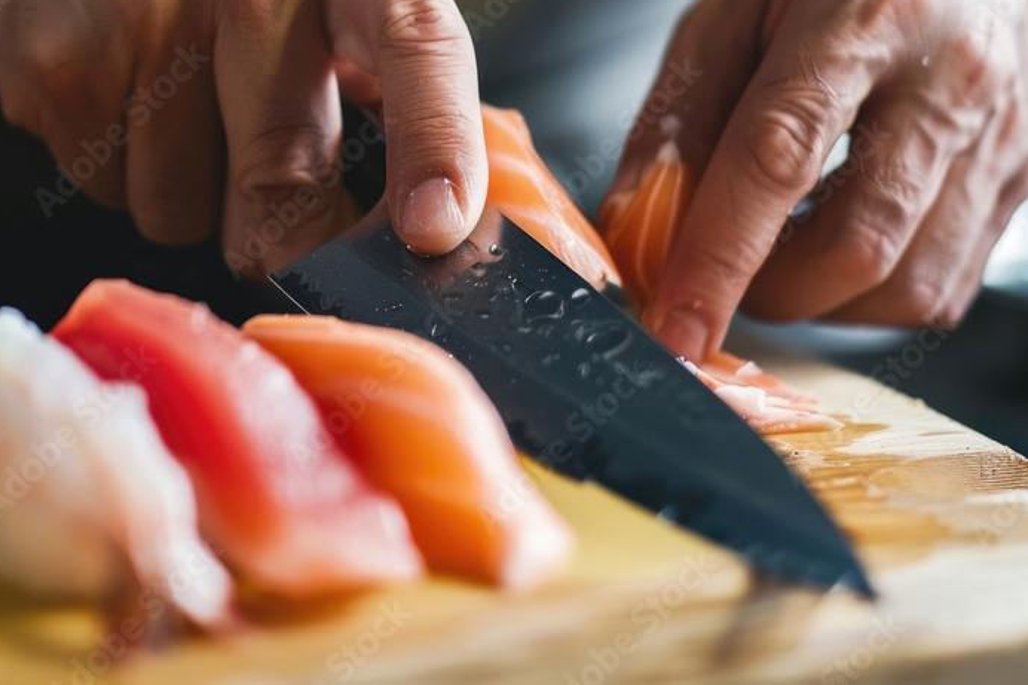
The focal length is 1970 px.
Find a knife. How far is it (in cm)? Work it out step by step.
Pixel: (583, 385)
Edge pixels: (346, 234), (872, 590)
Apparent size = √((872 − 346)² + (590 − 234)²) = 635 px
True size ≈ 12.2 cm
Distance = focal length × true size ÷ apparent size = 1970 × 12.2 ÷ 635 = 37.8 cm
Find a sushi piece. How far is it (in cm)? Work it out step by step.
Pixel: (244, 443)
Edge pixels: (92, 283), (378, 583)
Apparent size = √((378 − 92)² + (583 − 283)²) = 414 px
True size ≈ 7.2 cm
Distance = focal length × true size ÷ apparent size = 1970 × 7.2 ÷ 414 = 34.3 cm
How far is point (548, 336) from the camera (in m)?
0.390
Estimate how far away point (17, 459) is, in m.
0.333
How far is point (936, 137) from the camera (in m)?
0.520
